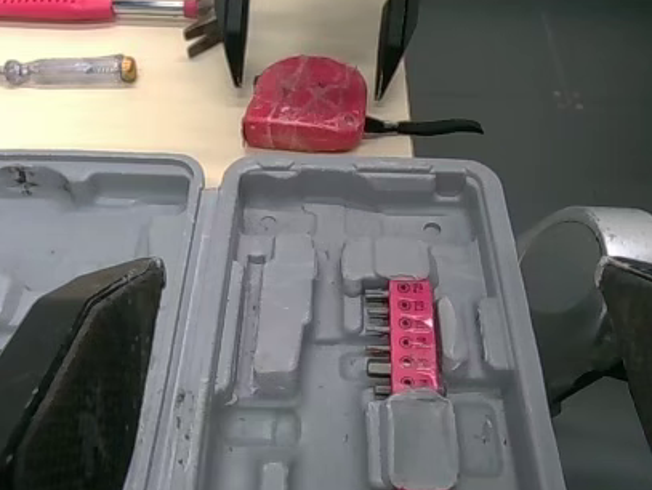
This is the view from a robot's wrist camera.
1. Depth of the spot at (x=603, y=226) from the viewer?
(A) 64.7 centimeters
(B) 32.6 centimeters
B
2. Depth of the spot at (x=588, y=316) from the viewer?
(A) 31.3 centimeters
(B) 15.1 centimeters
A
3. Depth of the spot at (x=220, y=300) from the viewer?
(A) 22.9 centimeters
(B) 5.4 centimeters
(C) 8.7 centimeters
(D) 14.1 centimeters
A
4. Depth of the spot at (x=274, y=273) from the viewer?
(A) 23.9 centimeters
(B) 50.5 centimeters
A
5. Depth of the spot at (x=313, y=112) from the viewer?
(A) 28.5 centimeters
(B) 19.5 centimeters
A
